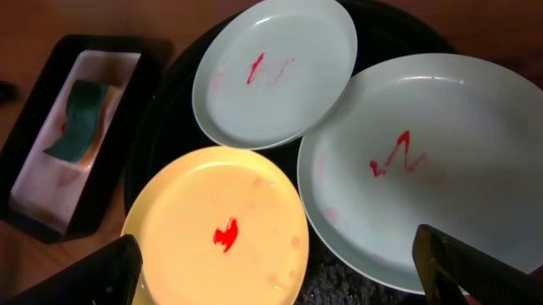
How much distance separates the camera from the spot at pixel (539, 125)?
0.186 metres
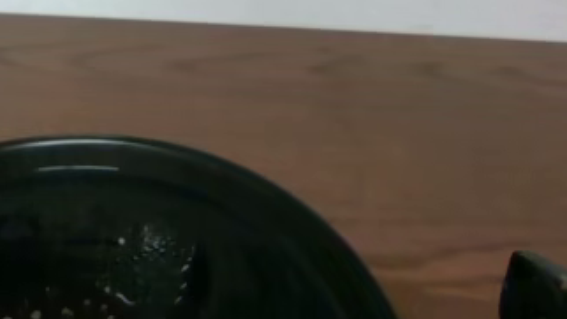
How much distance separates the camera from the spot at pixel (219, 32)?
0.590 metres
